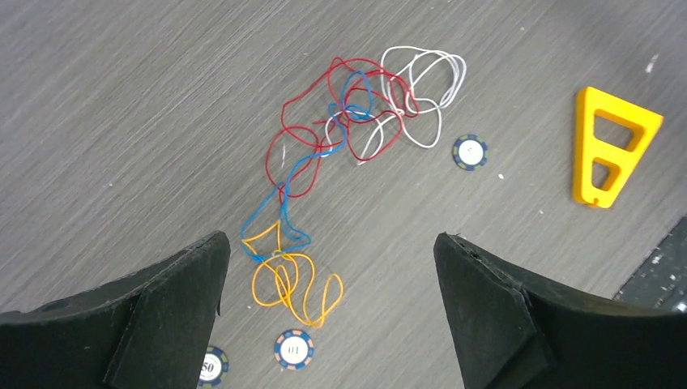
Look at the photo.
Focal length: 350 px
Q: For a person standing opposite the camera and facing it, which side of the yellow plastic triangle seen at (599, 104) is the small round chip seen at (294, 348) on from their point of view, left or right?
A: right
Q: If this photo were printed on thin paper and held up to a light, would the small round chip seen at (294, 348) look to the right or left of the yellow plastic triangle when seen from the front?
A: left
